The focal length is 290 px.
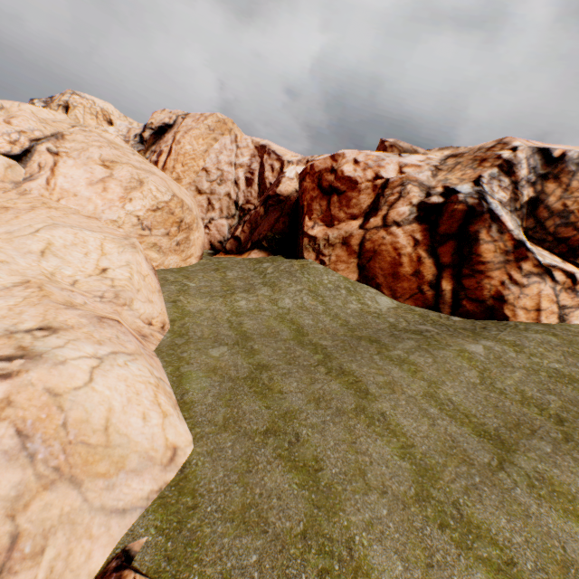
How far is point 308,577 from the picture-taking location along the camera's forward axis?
5.38 metres

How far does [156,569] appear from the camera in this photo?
5340 millimetres

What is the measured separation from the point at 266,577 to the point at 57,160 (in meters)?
29.1

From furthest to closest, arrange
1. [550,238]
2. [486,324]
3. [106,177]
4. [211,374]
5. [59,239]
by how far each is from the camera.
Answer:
[106,177]
[550,238]
[486,324]
[59,239]
[211,374]

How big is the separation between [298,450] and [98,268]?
457 inches

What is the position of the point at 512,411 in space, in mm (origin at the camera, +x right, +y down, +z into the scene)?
(8209, 4479, 10656)

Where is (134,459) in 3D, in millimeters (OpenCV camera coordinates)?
(-3687, 4031, 6879)

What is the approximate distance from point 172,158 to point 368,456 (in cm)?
6460

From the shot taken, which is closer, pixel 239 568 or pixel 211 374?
pixel 239 568

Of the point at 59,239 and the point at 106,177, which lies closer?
the point at 59,239

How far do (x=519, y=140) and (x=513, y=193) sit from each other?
19.7 ft

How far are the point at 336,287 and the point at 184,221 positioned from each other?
13.8 meters

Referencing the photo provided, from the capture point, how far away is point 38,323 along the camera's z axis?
804 cm

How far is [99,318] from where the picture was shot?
31.8ft

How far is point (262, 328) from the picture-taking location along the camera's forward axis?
16234 mm

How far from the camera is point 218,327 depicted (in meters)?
15.8

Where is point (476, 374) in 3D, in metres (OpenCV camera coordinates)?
(8.22, 3.72, 12.74)

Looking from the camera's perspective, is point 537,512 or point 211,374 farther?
point 211,374

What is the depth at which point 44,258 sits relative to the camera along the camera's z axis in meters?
12.1

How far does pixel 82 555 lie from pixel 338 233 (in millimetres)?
23471

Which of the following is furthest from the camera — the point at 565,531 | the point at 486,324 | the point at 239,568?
the point at 486,324

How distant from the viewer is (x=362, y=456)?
8.14 metres

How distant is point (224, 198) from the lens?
5525 centimetres
